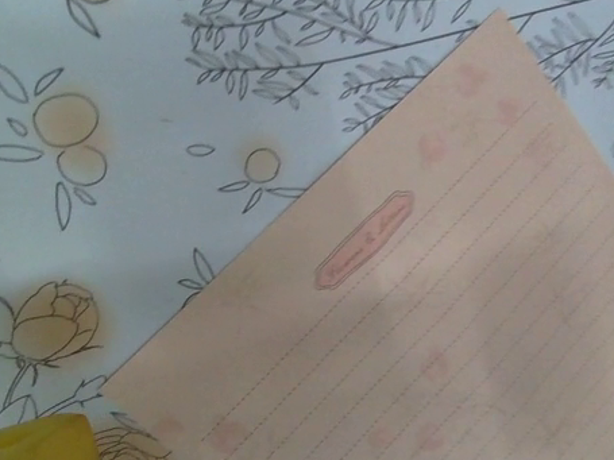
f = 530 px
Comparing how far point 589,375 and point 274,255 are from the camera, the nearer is point 274,255.
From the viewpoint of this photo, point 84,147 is 4.7in away.
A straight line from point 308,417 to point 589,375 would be 3.5in long.
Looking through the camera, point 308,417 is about 5.3in away.
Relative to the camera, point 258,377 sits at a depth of 5.2in.
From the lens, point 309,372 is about 5.3in away.
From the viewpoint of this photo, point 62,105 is 4.6in away.
